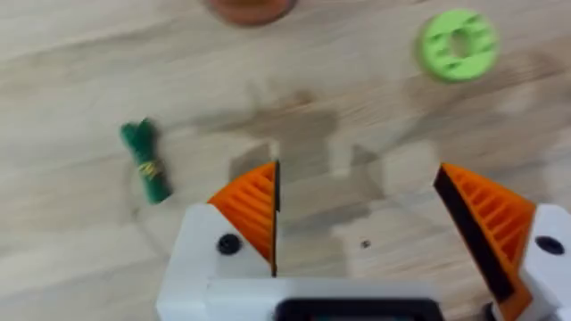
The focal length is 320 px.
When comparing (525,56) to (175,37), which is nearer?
(175,37)

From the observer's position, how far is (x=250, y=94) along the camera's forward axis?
402mm

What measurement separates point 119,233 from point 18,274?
13.1cm

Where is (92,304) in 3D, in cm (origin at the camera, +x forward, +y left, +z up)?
(40.4, 23.7, -17.5)

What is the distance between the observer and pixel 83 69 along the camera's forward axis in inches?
15.21

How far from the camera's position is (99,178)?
1.290 feet

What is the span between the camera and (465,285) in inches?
16.97

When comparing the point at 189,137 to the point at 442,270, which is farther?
the point at 442,270

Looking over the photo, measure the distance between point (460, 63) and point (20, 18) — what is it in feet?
1.73

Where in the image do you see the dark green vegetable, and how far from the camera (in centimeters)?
(144, 160), 37.6 centimeters

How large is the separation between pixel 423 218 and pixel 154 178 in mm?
338

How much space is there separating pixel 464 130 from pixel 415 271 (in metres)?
0.20

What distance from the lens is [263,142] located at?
1.328 feet

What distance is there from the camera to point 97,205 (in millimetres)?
395

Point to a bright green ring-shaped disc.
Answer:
(457,43)

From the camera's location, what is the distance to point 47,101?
385 millimetres

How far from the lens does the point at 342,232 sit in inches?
16.38

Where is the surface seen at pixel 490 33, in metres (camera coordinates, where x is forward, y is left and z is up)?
(0.403, -0.257, 0.162)
